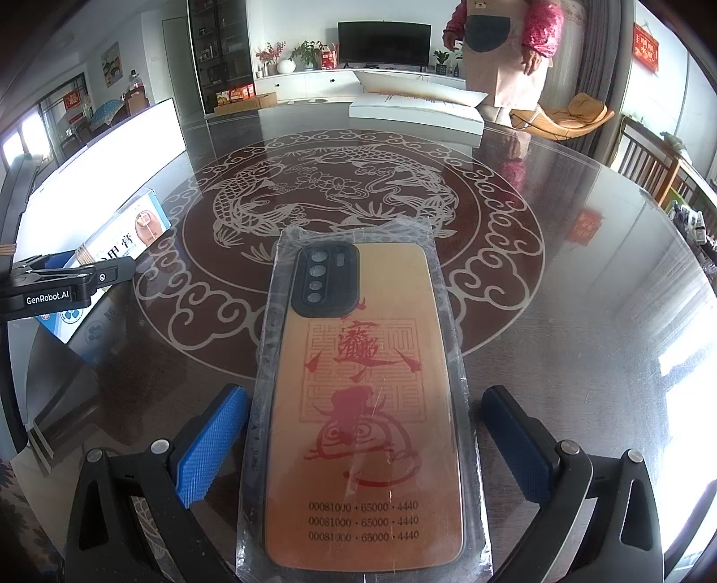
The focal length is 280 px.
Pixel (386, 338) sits 12.2cm from the camera.
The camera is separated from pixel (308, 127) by 37.3cm.
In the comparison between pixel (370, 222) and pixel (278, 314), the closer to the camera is pixel (278, 314).
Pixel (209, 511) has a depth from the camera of 9.1cm.
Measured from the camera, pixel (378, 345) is 12.0cm away.
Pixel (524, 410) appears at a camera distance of 12.3cm.
